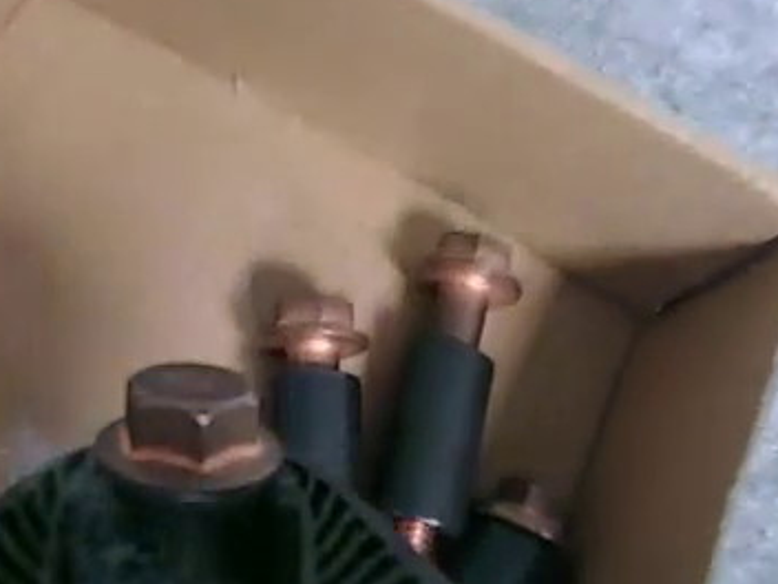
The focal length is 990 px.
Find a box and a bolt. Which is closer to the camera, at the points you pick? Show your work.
Box: at (107, 96), depth ≈ 22.5 cm
Bolt: at (317, 335), depth ≈ 19.8 cm
Compare the depths: 19.8 < 22.5
Answer: bolt
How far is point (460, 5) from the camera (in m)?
0.185
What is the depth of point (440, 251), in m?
0.213
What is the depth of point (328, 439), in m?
0.189
